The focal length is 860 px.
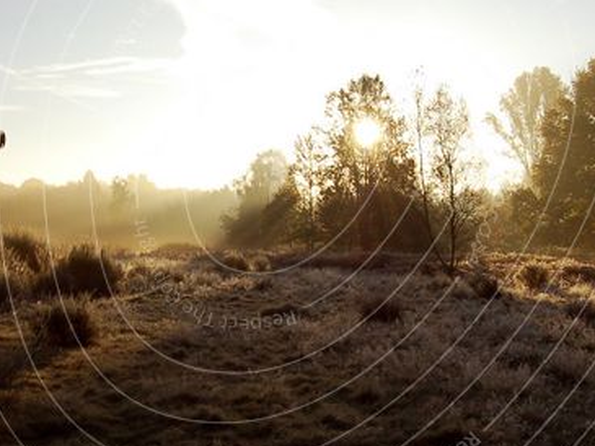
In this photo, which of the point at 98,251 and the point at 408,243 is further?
the point at 408,243

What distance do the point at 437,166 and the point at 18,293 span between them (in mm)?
16730

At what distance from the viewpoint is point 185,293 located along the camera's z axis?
24.1 meters

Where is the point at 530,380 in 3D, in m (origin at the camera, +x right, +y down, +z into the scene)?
(3.53, 2.38, 13.12)

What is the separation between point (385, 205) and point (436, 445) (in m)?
31.7

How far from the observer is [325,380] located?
1409 centimetres

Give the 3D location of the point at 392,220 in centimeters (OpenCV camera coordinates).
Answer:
(466, -13, 4243)

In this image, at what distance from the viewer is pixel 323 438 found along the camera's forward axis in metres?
10.7

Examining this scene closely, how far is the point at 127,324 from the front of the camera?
1826 centimetres

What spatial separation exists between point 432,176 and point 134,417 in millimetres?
22955

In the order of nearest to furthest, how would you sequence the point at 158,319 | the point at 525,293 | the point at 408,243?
the point at 158,319, the point at 525,293, the point at 408,243

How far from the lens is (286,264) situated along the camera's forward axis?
119ft

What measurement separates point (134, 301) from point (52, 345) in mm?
6286

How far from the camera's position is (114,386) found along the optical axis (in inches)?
512

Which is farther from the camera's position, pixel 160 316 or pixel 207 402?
pixel 160 316

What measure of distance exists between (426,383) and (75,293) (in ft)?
38.7

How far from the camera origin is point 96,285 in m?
23.3

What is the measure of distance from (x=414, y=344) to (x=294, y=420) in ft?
18.9

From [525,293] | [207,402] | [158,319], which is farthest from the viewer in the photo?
[525,293]

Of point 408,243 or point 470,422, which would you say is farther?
point 408,243

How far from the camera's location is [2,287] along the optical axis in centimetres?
2054

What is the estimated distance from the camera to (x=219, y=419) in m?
11.6

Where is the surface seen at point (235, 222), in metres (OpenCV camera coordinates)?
(-4.16, -0.07, 57.31)
